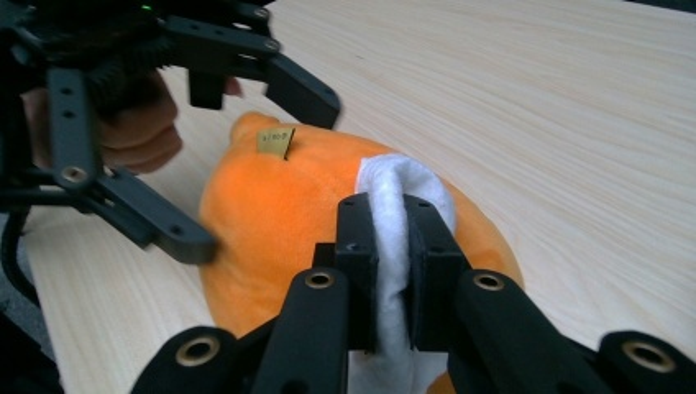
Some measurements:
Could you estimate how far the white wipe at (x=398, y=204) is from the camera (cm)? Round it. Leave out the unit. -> 9
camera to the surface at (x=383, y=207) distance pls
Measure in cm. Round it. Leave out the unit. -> 9
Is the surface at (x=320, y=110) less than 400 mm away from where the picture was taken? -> yes
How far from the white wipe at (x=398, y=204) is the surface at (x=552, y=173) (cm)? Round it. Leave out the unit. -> 20
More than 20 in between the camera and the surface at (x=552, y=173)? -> no
